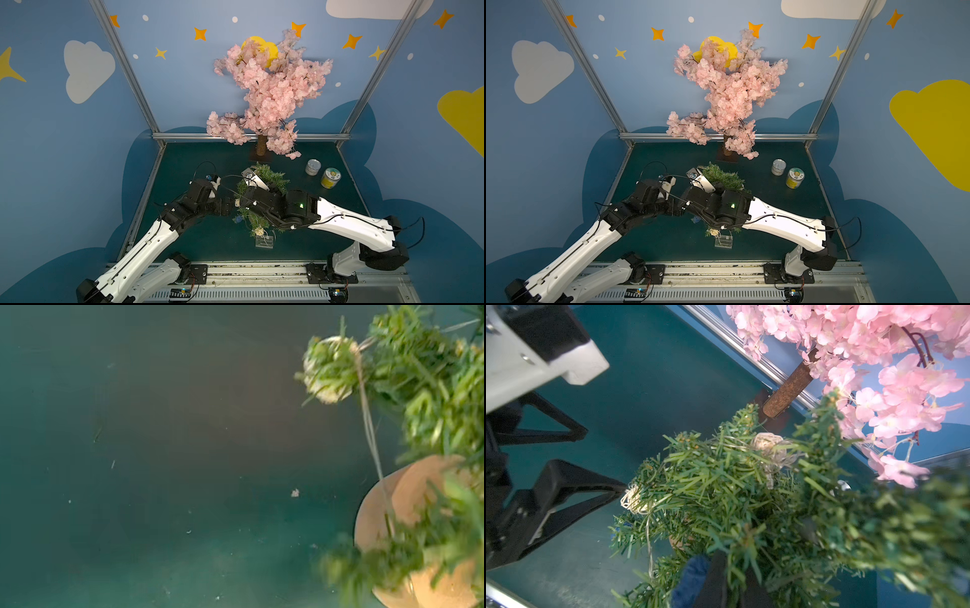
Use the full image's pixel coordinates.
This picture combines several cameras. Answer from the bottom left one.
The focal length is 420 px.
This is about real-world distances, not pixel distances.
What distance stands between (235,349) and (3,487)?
0.540ft

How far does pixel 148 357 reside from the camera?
0.986ft

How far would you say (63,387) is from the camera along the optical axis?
0.943 ft

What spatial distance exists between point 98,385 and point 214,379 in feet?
0.242

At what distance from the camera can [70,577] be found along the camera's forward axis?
0.261 metres

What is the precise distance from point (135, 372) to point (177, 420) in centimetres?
4.0

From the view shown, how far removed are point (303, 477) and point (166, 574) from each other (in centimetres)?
10.8

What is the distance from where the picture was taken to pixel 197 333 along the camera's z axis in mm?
311

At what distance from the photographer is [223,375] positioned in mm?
306

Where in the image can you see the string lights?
(369, 427)

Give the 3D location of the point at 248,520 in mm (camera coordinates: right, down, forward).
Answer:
(7, 42, 283)

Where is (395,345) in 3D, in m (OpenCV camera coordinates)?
(0.065, -0.043, 0.167)

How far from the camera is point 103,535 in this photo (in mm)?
269

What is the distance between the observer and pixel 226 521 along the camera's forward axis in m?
0.281

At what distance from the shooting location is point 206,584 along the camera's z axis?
270 mm
